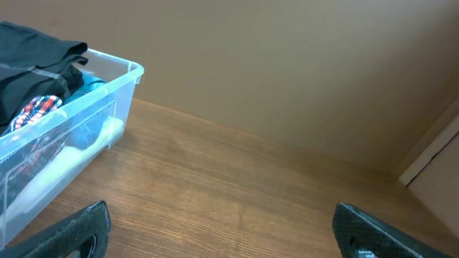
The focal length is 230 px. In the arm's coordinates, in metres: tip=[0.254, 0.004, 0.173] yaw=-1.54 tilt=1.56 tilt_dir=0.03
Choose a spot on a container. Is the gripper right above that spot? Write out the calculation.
Container: pixel (41, 162)
Going straight down, the gripper lands: below the picture
Offset right in the picture: about -0.167 m
Offset up in the picture: about 0.130 m
Picture right, in the arm's axes = (cos(yaw), sin(yaw)) = (cos(-1.54), sin(-1.54)) = (0.031, -1.000)
Picture up, in the arm's axes = (-sin(yaw), cos(yaw)) = (1.000, 0.031)
Move = offset right * picture right + offset up * picture up = -0.167 * (0.031, -1.000) + 0.130 * (1.000, 0.031) = (0.125, 0.171) m
Goal = tip + move = (0.254, 0.004) + (0.125, 0.171) = (0.379, 0.175) m
Distance to move = sqrt(0.125^2 + 0.171^2) = 0.212 m
Lined up (within 0.02 m)? 0.212 >= 0.02, so no
